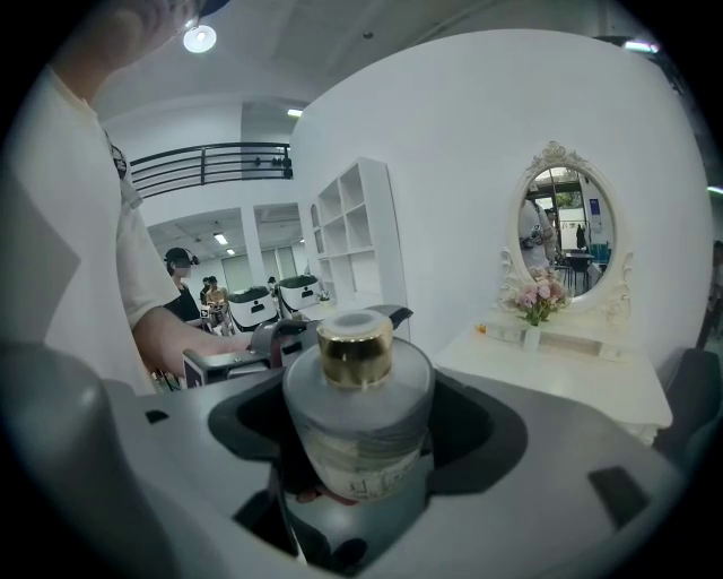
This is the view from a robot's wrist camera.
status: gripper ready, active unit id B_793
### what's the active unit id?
B_793

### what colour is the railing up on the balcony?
black

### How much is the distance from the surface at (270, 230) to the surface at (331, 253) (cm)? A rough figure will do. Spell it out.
Two hundred eighty-two centimetres.

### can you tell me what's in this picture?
a fisheye view of a glass bottle with a gold neck held in a gripper, with a person on the left and a white vanity table with an oval mirror and flowers in a bright room.

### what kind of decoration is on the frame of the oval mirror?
ornate carved scrollwork

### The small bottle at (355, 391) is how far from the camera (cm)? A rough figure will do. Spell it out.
Six centimetres.

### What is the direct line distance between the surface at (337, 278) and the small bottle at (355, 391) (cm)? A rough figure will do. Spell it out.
One hundred fifty-eight centimetres.

